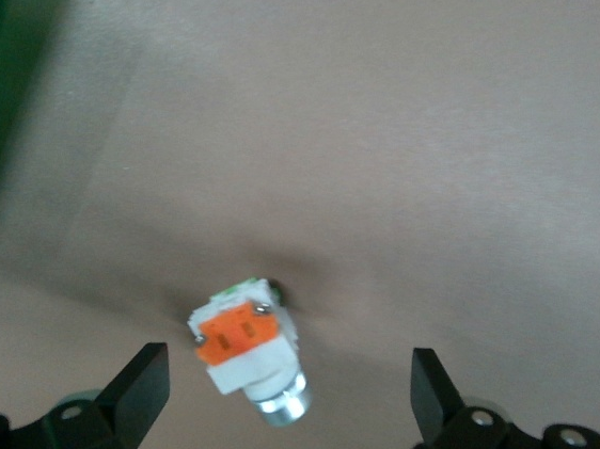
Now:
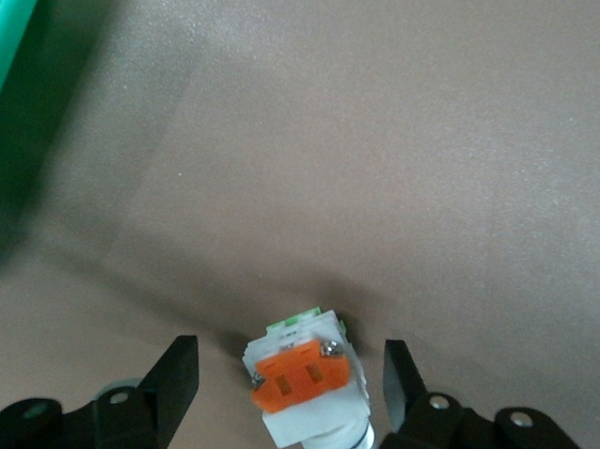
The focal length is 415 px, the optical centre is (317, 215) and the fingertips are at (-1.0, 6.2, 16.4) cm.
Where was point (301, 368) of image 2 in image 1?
[237, 326]
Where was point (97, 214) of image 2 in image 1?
[52, 206]
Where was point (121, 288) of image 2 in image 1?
[78, 270]
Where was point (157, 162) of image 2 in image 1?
[104, 158]
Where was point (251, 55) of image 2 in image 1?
[184, 62]
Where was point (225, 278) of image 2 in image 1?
[172, 256]
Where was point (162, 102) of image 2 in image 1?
[105, 106]
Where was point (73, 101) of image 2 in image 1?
[24, 106]
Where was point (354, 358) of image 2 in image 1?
[285, 317]
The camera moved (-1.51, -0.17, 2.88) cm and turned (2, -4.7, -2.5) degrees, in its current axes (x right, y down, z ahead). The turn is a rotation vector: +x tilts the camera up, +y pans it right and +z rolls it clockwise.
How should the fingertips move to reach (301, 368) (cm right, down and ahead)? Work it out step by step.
Match in image 1: (237, 326)
Lens distortion: small
Corrected for the turn = (237, 326) rotated by (-2, 4.7, 2.5) degrees = (266, 337)
Disparity in x = 266 − 301 = -35 px
Pixels from centre = 266 − 317 = -51 px
Depth = (focal length × move right − pixels from centre × move ahead) ÷ disparity = (415 × (-1.51) − (-51) × 2.88) ÷ (-35) = (-626.65 − (-146.88)) ÷ (-35) = -479.77 ÷ (-35) = 13.7 cm
Right of the camera = (x − centre x) × depth ÷ focal length = (301 − 317) × 13.7 ÷ 415 = -0.5 cm
Down from the camera = (y − centre y) × depth ÷ focal length = (368 − 215) × 13.7 ÷ 415 = 5.1 cm
Offset = (right, down, depth) − fingertips = (-0.5, 5.1, 13.7) − (-1.0, 6.2, 16.4) = (0.5, -1.1, -2.7) cm
If I closed now, would that point be between the fingertips? maybe
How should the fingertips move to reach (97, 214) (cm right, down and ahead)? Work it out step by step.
Match in image 1: (52, 206)
Lens distortion: small
Corrected for the turn = (52, 206) rotated by (-2, 4.7, 2.5) degrees = (98, 210)
Disparity in y = 210 − 214 = -4 px, too small to triangulate
Depth by eye ≈ 15.9 cm
Right of the camera = (x − centre x) × depth ÷ focal length = (97 − 317) × 15.9 ÷ 415 = -8.4 cm
Down from the camera = (y − centre y) × depth ÷ focal length = (214 − 215) × 15.9 ÷ 415 = 0.0 cm
Offset = (right, down, depth) − fingertips = (-8.4, 0.0, 15.9) − (-1.0, 6.2, 16.4) = (-7.4, -6.2, -0.5) cm
If I closed now, would that point be between the fingertips? no
